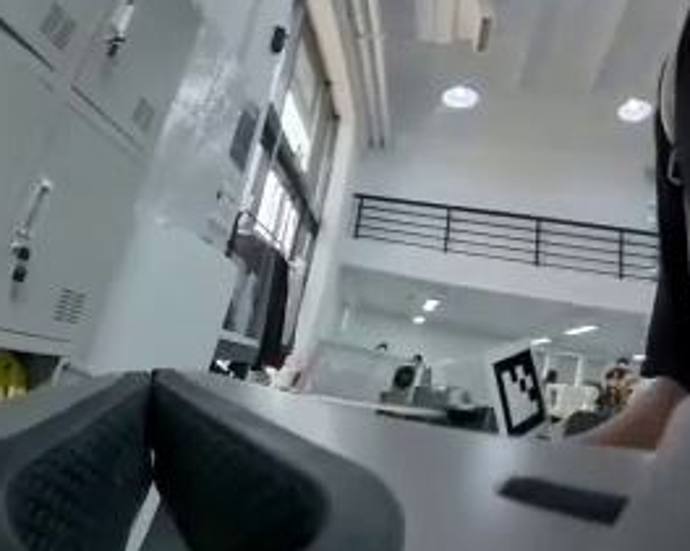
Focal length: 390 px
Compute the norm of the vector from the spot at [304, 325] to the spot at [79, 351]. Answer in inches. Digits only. 185.0
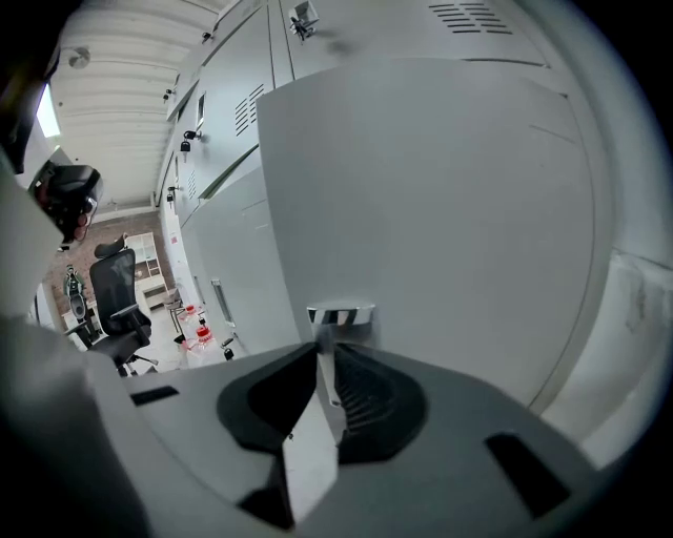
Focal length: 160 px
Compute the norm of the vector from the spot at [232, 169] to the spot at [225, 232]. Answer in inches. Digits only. 4.0
